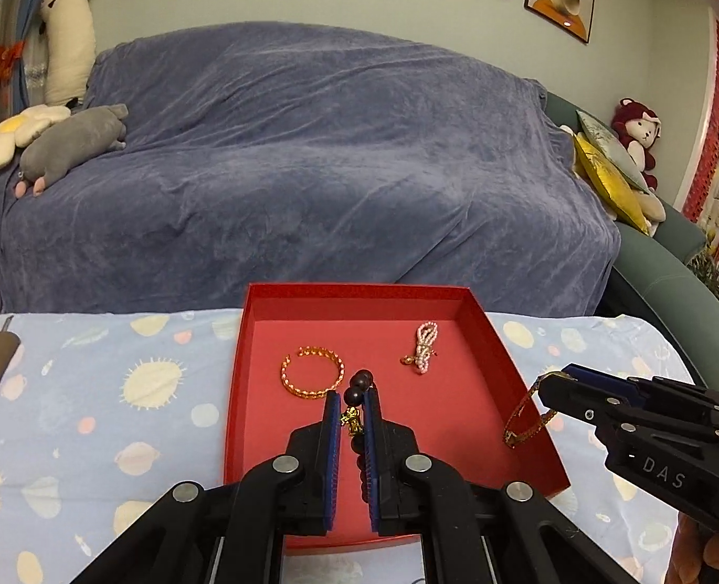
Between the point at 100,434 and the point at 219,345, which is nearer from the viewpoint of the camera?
the point at 100,434

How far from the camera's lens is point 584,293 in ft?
3.080

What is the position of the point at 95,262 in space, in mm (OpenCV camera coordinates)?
(-676, -94, 633)

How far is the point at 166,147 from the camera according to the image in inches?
32.87

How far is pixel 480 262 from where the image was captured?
833 millimetres

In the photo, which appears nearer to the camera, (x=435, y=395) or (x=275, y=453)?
(x=275, y=453)

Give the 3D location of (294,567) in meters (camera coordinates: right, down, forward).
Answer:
(-0.043, 0.180, 0.154)

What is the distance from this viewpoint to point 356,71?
3.181 ft

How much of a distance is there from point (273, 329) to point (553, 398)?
0.879ft

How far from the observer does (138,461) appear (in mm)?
187

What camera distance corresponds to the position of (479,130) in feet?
3.576

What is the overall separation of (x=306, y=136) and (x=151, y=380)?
896 millimetres

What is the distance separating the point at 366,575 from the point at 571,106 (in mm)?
2000

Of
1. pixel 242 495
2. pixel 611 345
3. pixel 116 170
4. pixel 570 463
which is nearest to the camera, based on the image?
pixel 242 495

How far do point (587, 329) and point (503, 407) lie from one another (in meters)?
0.273

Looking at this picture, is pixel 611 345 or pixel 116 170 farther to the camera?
pixel 116 170

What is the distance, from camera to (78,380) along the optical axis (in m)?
0.224

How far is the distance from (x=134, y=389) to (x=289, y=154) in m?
0.741

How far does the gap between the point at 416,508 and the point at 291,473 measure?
0.105 feet

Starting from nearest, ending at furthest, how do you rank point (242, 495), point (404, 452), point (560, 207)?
point (242, 495) → point (404, 452) → point (560, 207)

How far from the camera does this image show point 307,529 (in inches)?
2.38

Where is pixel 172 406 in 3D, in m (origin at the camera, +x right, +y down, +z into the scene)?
(-0.163, 0.097, 0.236)

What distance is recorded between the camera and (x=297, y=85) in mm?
921
